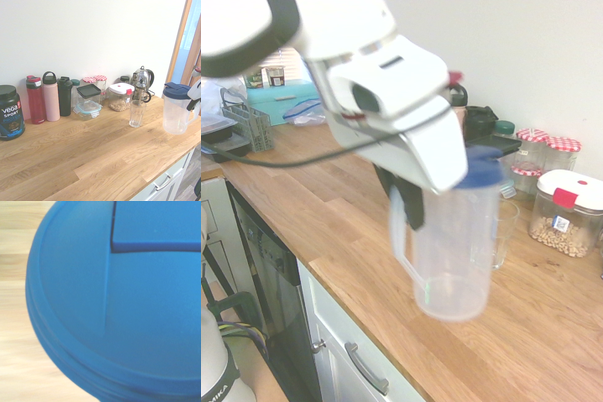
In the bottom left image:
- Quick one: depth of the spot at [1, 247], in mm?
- I'd estimate 428 millimeters.
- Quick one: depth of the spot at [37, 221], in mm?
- I'd estimate 455 millimeters.
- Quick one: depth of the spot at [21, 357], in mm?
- I'd estimate 358 millimeters.
